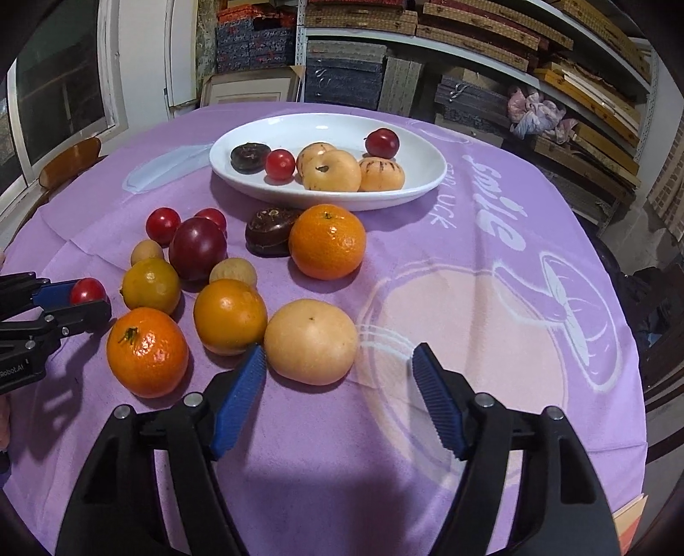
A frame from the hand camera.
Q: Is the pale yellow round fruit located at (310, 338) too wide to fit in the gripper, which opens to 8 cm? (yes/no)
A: no
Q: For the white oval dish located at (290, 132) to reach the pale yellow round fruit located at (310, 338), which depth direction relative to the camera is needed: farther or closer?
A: closer
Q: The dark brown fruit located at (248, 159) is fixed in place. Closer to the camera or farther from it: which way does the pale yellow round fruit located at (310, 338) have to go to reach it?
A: farther
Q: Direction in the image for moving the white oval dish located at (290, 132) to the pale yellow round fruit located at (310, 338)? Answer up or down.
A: down
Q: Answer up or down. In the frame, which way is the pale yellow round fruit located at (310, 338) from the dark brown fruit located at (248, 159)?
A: down
